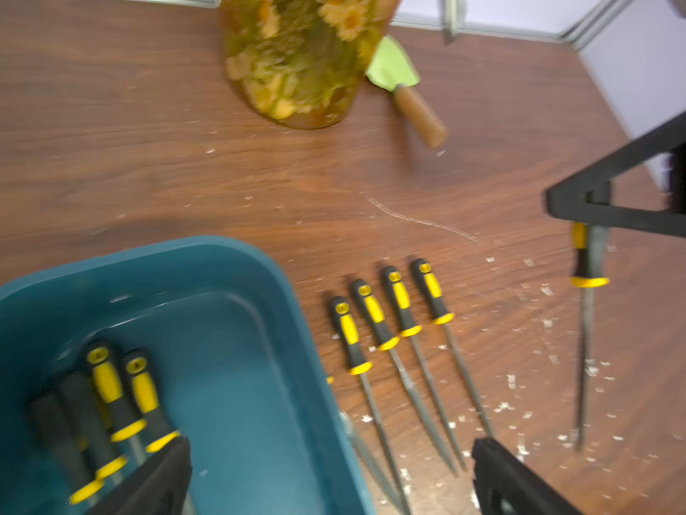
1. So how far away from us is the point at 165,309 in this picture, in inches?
I'd estimate 8.0 inches.
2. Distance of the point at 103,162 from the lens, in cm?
Approximately 23.0 centimeters.
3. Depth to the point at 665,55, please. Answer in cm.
About 57.3 centimeters.
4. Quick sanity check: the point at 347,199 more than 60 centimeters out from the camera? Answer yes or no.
No.
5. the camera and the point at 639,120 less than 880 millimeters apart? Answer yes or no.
Yes.
